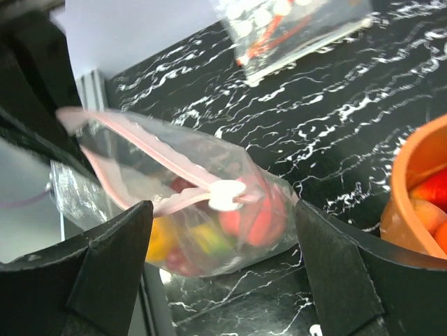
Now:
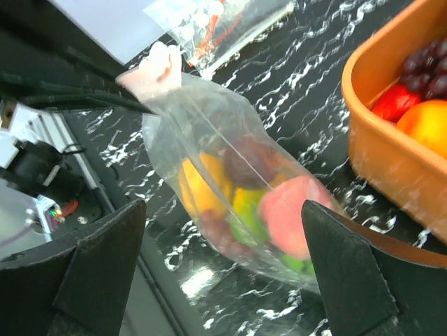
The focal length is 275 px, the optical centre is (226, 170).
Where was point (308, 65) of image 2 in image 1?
[366, 99]
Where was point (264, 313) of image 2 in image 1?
out of view
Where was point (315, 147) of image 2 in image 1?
[345, 199]
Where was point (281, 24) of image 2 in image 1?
[350, 40]
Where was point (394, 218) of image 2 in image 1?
hidden
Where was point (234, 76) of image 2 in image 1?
[282, 89]
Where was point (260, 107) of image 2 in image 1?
[300, 133]
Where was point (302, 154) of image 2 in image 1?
[329, 202]
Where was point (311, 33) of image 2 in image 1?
[381, 60]
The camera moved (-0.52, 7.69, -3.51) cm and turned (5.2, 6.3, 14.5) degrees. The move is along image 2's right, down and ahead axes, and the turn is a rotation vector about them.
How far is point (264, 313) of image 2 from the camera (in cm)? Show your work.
Match in image 1: out of view, so can't triangulate
Depth ≈ 36.0 cm
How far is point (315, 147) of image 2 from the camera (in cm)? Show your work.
Match in image 1: (345, 199)
Lens distortion: small
Corrected for the turn = (345, 199) rotated by (-5.2, -6.3, -14.5) degrees = (318, 196)
Parallax in y = 196 − 147 = 49 px
Pixels from centre = 196 − 170 = 26 px
Depth = (focal length × move down − pixels from centre × move ahead) / parallax = (275 × 7.69 − 26 × (-3.51)) / 49 = (2114.75 − (-91.26)) / 49 = 2206.01 / 49 = 45.0 cm
